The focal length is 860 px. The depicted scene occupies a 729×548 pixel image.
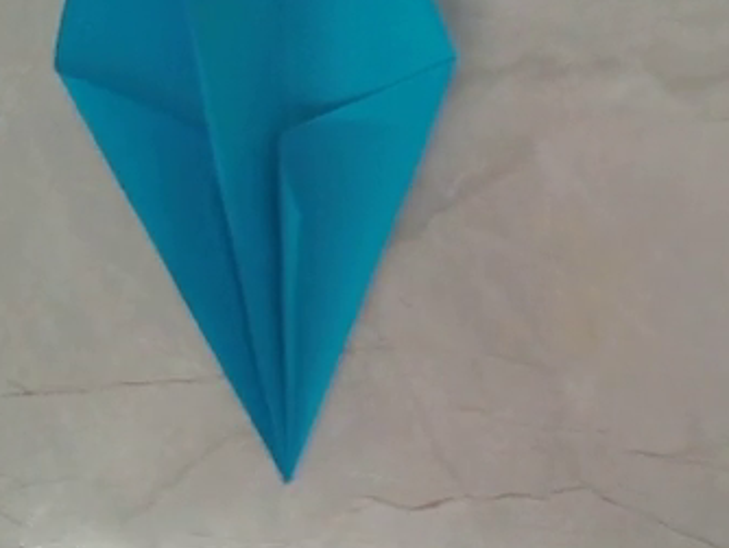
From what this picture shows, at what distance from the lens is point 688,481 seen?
0.242 m

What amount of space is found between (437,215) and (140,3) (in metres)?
0.094

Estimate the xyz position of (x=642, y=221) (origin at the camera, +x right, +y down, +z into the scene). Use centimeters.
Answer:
(7.8, -1.5, 23.5)

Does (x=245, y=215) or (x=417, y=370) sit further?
(x=417, y=370)

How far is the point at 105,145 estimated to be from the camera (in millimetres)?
226

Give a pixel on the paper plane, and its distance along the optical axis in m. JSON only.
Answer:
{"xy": [254, 123], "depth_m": 0.227}

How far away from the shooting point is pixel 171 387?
26.0 cm

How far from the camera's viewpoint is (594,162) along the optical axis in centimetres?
23.5

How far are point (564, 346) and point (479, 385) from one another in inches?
1.07

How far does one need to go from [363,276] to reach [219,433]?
0.066 meters

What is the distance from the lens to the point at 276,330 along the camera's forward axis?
0.242 meters

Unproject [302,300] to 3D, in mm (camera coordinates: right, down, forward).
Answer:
(-17, 7, 239)

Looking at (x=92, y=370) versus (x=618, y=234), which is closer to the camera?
(x=618, y=234)

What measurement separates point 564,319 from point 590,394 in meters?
0.023

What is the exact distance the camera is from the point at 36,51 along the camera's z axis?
0.833 feet

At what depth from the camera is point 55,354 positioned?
26.4 cm

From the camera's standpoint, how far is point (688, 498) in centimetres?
24.2
